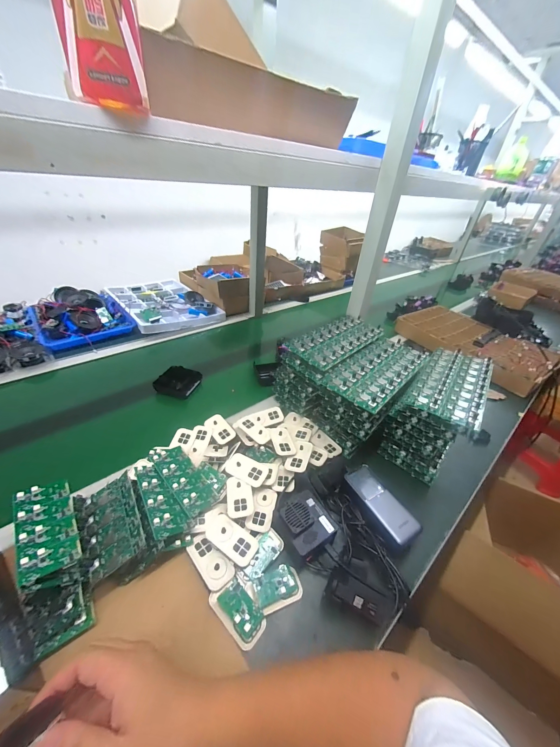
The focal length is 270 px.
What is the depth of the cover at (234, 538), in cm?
39.9
